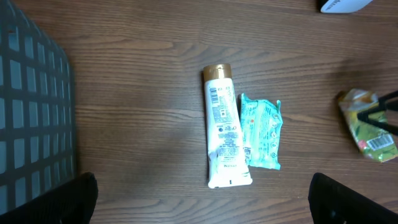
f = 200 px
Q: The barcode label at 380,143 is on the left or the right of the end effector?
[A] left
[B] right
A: B
